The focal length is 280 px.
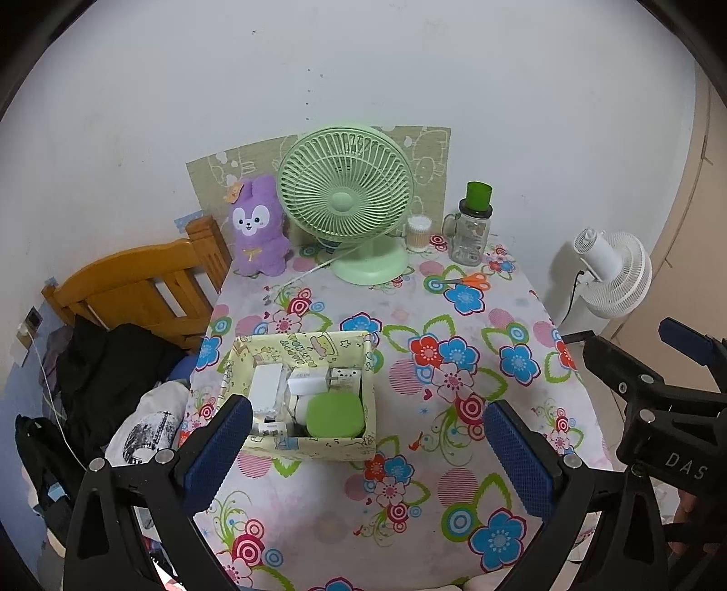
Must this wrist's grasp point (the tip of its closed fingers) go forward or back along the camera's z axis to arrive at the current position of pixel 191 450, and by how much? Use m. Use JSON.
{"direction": "back", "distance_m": 0.059}

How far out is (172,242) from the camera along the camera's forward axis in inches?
22.67

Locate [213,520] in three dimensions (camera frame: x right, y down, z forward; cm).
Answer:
(-22.2, 29.5, 27.9)

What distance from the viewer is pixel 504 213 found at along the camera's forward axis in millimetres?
659

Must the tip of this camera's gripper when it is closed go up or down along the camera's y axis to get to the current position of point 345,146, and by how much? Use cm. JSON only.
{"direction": "up", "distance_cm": 27.0}

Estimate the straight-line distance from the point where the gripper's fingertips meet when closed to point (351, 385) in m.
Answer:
0.274

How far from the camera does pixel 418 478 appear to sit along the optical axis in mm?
325

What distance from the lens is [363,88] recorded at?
41.5 cm

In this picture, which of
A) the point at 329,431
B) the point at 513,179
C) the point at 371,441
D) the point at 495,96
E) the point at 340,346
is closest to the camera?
the point at 371,441

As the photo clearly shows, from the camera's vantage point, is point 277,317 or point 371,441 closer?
point 371,441

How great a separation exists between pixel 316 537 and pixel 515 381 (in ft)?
1.258

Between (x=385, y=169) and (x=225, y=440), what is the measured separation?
381mm

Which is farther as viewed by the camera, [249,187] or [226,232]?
[226,232]

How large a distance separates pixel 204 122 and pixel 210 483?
647 mm

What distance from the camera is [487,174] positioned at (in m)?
0.574

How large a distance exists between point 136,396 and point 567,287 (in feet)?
5.090

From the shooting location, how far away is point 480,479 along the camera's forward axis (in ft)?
1.031

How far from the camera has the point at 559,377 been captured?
1.313ft

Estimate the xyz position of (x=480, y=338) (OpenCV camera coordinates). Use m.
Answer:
(0.204, 0.038, 0.470)

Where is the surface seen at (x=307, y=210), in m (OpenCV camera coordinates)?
(-0.092, -0.168, 0.411)

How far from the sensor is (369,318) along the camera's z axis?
0.515 meters

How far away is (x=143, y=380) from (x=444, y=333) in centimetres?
85.9

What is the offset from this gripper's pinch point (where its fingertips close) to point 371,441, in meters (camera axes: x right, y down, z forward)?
(0.006, 0.098, 0.148)

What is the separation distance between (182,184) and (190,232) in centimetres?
12.2

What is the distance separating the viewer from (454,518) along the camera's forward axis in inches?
11.10

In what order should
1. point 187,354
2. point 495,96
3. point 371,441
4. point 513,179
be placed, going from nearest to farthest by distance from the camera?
point 371,441, point 495,96, point 513,179, point 187,354

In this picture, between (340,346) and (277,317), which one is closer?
(340,346)
